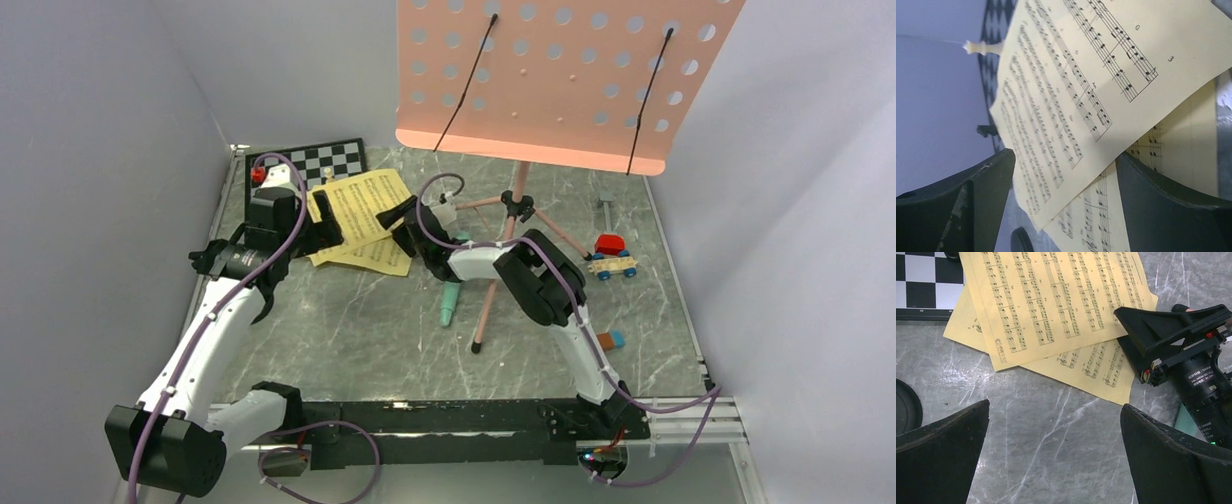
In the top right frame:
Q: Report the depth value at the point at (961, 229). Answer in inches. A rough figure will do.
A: 3 in
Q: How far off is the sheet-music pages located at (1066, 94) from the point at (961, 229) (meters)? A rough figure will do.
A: 0.13 m
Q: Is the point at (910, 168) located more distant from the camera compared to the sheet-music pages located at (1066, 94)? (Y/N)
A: Y
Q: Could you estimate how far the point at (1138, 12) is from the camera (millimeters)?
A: 122 mm
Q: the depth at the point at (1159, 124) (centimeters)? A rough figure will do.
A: 13 cm
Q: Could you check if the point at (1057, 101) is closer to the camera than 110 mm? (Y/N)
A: N
